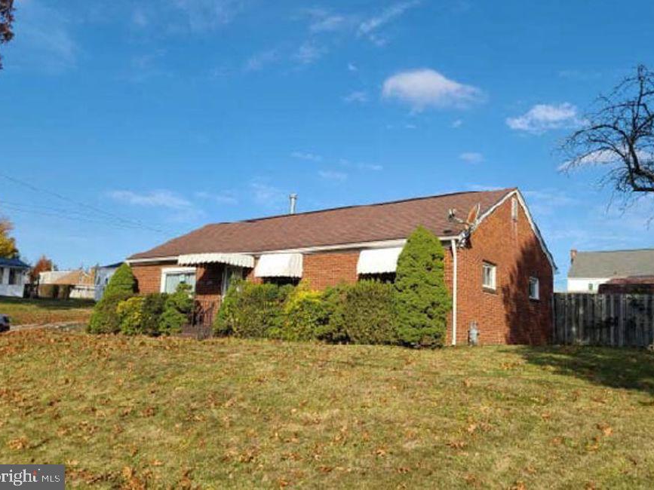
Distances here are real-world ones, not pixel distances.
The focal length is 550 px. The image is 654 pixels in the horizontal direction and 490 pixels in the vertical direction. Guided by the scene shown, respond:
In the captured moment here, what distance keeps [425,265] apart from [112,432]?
9.33m

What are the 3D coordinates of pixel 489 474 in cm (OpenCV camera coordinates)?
(182, 258, 620)

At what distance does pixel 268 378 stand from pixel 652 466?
6.80 meters

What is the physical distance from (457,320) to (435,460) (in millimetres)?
10483

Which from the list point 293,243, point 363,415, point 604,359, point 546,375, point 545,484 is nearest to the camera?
point 545,484

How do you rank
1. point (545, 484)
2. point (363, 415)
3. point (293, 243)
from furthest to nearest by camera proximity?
1. point (293, 243)
2. point (363, 415)
3. point (545, 484)

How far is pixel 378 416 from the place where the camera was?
27.3 ft

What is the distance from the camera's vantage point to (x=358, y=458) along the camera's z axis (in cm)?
690

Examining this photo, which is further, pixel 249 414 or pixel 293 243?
pixel 293 243

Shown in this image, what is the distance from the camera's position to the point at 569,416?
26.0ft

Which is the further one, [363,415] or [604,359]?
[604,359]

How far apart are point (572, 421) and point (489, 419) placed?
3.73ft

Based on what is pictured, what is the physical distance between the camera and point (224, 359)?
43.0 feet

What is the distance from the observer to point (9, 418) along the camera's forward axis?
974cm

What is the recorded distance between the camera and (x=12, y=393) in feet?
37.0

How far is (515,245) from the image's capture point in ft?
70.3

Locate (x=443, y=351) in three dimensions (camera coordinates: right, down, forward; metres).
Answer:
(3.06, 2.79, 14.47)

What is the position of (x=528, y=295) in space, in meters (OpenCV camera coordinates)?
(7.90, 2.00, 21.66)

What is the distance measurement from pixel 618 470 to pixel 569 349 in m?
10.5

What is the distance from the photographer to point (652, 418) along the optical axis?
7.83 metres

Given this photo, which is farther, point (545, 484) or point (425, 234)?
point (425, 234)

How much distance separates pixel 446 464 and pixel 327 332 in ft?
32.9

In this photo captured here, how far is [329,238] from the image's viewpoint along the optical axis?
67.8 feet
